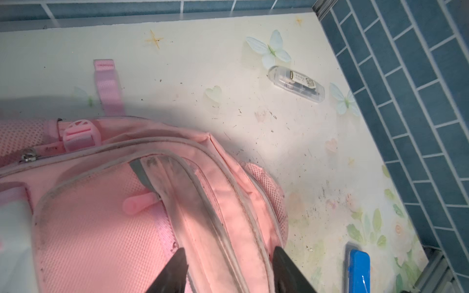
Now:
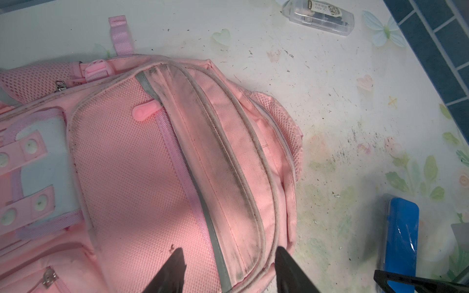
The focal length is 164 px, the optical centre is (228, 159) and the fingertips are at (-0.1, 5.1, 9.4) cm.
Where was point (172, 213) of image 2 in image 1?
out of view
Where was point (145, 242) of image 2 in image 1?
out of view
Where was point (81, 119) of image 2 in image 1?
[54, 209]
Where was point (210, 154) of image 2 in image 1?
[213, 259]
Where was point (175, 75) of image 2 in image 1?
[178, 173]
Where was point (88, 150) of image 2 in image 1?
[61, 252]
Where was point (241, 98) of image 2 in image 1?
[239, 172]
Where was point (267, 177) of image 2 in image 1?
[264, 264]
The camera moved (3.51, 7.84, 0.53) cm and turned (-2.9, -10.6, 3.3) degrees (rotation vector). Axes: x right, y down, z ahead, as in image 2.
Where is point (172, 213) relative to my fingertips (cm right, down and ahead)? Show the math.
In image 1: out of view, so can't triangulate
Depth ~ 15.4 cm
Right of the camera ~ -5.2 cm
Down from the camera ~ 4.7 cm
From the fingertips = (right, down, depth) - fingertips = (-5.2, 4.7, 15.4) - (-0.1, 5.1, 9.4) = (-5.1, -0.4, 6.0) cm
Would closing now pinch that exact spot? no
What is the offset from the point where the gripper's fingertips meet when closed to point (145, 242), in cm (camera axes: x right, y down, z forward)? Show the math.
In image 1: out of view, so can't triangulate
Depth ~ 14.6 cm
Right of the camera ~ -7.4 cm
Down from the camera ~ 6.8 cm
From the fingertips = (right, down, depth) - fingertips = (-7.4, 6.8, 14.6) - (-0.1, 5.1, 9.4) = (-7.3, 1.7, 5.2) cm
Would closing now pinch that exact spot? no
